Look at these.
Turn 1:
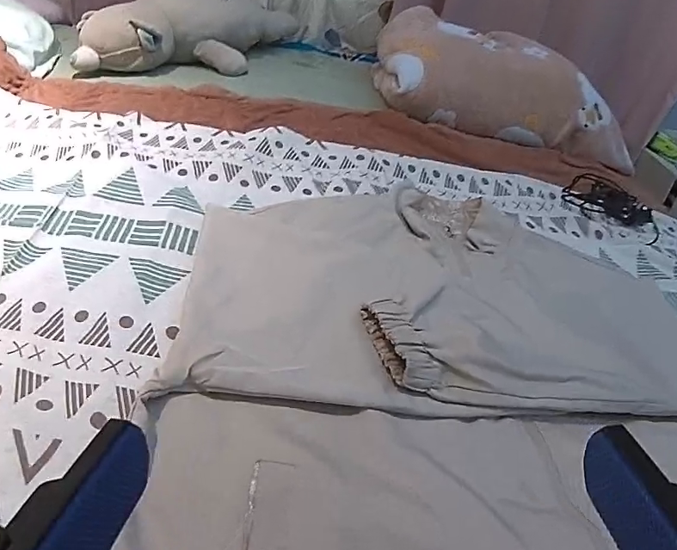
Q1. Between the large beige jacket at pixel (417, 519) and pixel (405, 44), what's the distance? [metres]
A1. about 1.094 m

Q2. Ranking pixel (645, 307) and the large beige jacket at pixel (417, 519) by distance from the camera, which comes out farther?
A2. pixel (645, 307)

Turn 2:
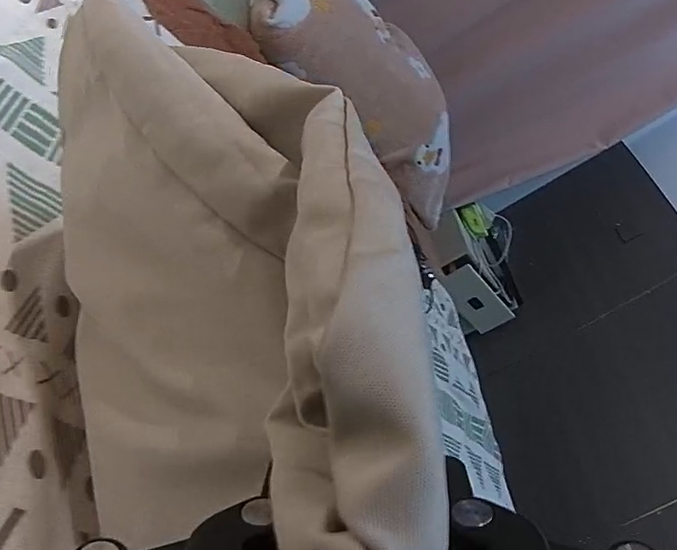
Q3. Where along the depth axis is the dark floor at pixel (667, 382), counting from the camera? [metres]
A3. about 1.502 m

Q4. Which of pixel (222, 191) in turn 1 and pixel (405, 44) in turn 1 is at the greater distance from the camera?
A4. pixel (405, 44) in turn 1

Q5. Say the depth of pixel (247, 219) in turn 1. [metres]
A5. about 0.645 m

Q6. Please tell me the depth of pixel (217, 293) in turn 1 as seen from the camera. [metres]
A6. about 0.522 m

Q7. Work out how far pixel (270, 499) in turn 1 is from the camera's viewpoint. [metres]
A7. about 0.343 m

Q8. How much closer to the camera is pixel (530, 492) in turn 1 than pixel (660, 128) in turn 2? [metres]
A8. 1.574 m

